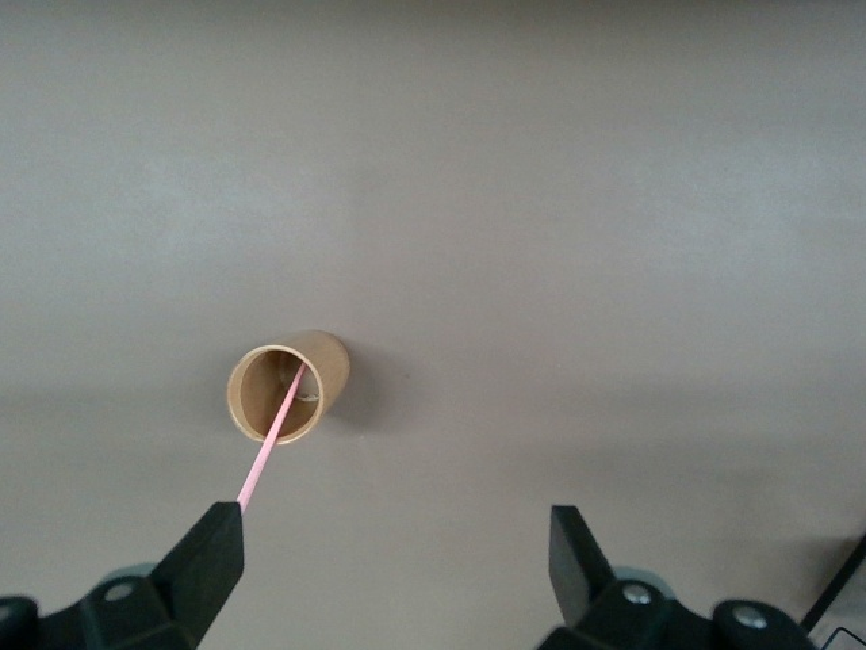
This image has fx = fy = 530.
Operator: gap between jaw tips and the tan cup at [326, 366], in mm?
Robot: 304
